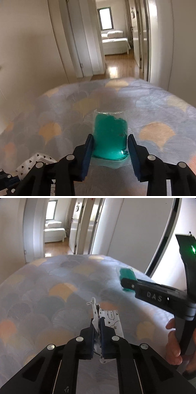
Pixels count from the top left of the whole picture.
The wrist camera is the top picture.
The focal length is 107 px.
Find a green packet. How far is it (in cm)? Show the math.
Location: (110, 136)
Edge pixels: (110, 160), (111, 115)
Size in pixels = sqrt((111 - 110)^2 + (160 - 115)^2) = 45 px
Real size ≈ 5.3 cm
Depth = focal length * real size / size in pixels = 107 * 5.3 / 45 = 12.6 cm
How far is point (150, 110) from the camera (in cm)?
19.0
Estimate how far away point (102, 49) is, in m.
2.07
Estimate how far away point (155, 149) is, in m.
0.14
